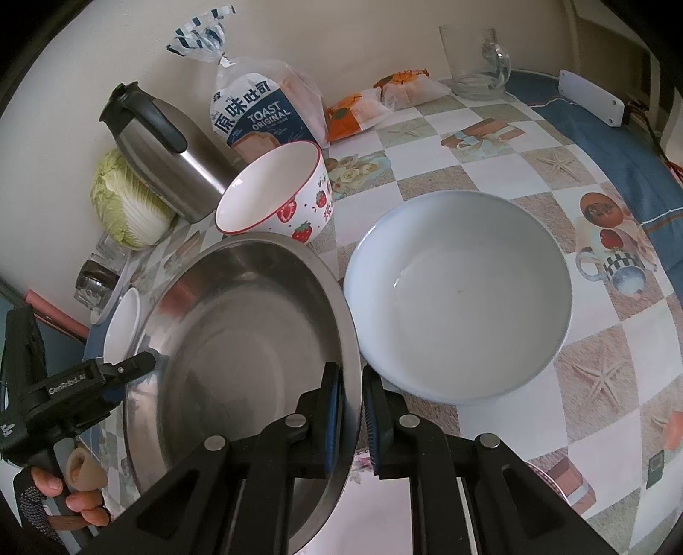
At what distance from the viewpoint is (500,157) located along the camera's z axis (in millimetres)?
195

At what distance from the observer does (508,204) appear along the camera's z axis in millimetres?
118

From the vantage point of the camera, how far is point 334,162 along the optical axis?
282 mm

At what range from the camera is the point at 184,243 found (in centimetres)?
36.0

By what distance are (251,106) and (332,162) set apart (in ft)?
0.422

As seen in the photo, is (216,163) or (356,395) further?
(216,163)

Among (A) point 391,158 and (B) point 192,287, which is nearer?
(B) point 192,287

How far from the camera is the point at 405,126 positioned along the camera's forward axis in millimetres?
268

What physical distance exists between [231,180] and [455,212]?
372 millimetres

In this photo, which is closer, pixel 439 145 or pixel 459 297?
pixel 459 297

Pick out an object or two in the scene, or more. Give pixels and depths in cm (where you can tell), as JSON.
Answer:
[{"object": "metal pan", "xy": [239, 350], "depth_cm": 18.0}, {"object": "round pale bowl", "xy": [459, 295], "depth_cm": 14.2}, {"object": "cabbage", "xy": [124, 201]}, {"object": "glass mug", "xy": [474, 56]}, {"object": "strawberry bowl", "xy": [278, 192], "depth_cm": 25.1}, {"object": "steel jug", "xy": [167, 158], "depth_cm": 27.4}]

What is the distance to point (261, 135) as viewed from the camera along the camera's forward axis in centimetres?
27.9

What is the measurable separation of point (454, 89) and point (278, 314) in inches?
15.24

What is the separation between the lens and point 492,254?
13.5 cm

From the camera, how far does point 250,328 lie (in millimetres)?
182

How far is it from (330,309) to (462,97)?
37.2 centimetres

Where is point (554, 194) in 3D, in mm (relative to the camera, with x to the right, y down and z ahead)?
(178, -91, 157)

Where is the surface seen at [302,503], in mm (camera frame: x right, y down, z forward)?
(-22, 102, 101)
